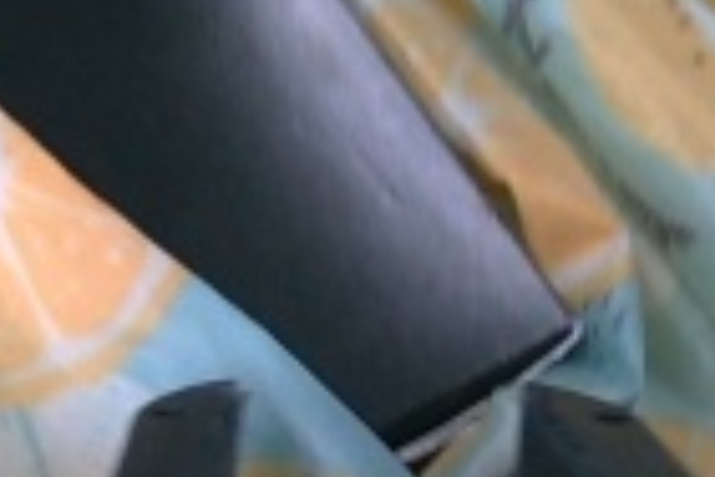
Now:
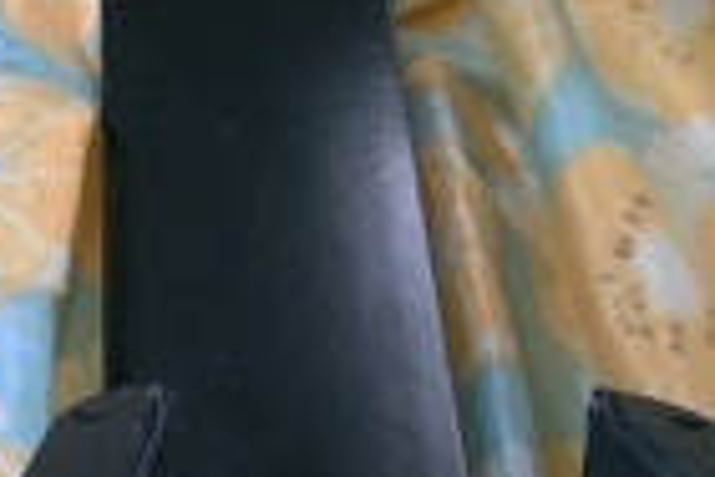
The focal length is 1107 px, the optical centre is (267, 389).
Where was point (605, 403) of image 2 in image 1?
on the gripper
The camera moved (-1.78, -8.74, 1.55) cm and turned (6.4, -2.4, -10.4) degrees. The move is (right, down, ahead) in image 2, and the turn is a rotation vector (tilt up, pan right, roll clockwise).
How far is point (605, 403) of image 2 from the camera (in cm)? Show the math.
Match in image 1: it moves with the camera, so can't triangulate
Estimated depth ≈ 9.5 cm
